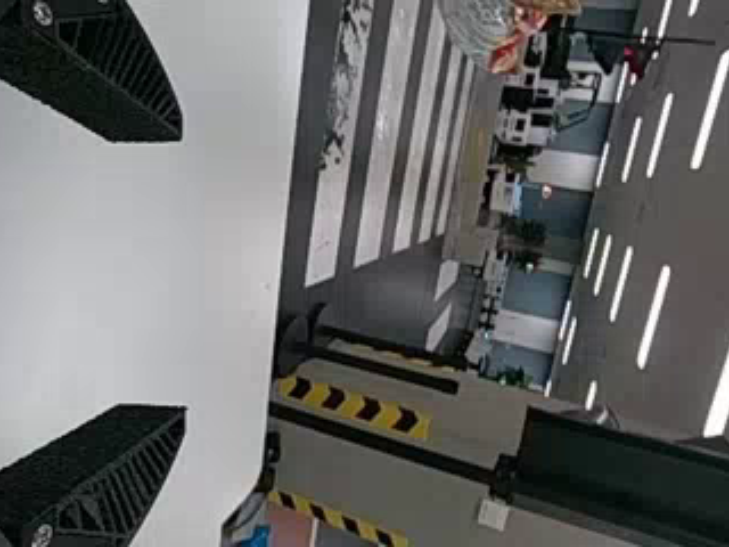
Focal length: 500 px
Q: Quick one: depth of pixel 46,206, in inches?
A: ~13 in
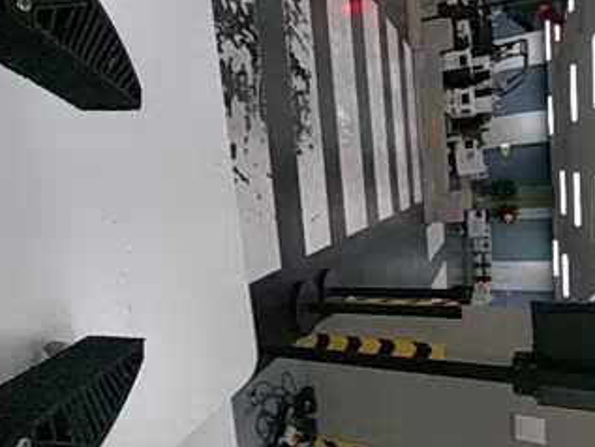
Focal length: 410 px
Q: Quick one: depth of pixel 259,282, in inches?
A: ~80 in
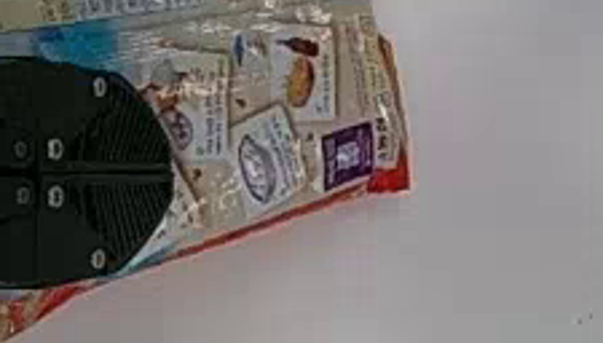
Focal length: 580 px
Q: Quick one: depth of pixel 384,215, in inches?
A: ~13 in
